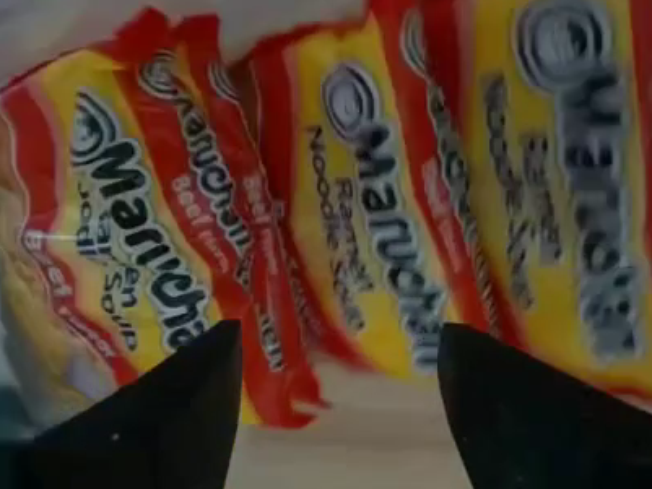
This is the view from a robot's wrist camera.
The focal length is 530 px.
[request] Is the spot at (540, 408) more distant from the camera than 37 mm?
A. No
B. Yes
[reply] B.
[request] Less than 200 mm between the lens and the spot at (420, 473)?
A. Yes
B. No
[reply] B.
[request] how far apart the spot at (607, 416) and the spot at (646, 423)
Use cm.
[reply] 0.4 cm.
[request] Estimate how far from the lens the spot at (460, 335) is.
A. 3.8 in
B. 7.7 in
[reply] A.
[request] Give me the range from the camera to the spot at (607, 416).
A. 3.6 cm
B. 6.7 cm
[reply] B.
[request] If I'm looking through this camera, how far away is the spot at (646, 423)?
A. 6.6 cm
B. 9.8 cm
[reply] A.
